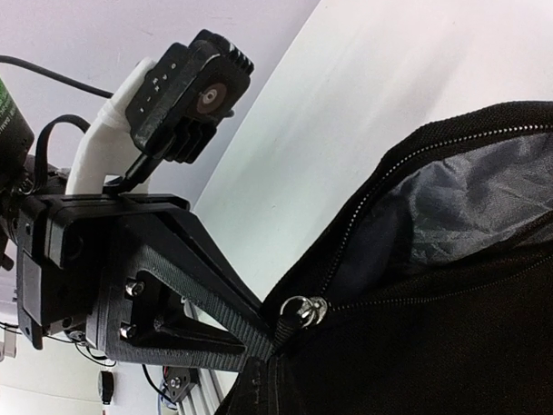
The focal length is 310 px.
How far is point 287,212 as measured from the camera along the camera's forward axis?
0.305m

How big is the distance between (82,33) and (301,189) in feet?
1.148

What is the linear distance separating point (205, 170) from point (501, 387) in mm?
468

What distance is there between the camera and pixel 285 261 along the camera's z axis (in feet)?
0.935

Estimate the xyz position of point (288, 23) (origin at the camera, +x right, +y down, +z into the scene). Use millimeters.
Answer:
(18, -275, 413)

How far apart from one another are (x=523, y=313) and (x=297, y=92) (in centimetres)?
32.6

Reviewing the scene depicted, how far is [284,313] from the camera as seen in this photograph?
10.5 centimetres

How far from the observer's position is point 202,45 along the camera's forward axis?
0.099m

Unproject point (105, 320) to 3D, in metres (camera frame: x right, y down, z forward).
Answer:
(-0.070, 0.046, 0.111)

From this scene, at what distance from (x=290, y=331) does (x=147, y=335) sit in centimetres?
6.3

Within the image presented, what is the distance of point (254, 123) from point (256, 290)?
0.745ft

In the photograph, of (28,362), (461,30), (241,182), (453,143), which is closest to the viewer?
(453,143)

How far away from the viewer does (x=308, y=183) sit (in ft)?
0.964

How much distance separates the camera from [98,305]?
4.42 inches

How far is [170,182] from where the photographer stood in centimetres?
47.8

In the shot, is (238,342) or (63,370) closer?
(238,342)

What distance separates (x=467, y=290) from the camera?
0.126m

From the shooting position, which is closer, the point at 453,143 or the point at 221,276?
the point at 453,143

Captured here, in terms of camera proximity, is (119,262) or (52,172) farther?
(52,172)

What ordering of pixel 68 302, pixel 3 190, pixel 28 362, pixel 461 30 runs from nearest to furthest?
pixel 68 302 < pixel 3 190 < pixel 461 30 < pixel 28 362

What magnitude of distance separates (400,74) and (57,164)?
1.499ft

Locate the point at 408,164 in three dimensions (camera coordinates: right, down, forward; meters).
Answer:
(0.039, -0.013, 0.087)

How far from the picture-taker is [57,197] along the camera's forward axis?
0.100 m
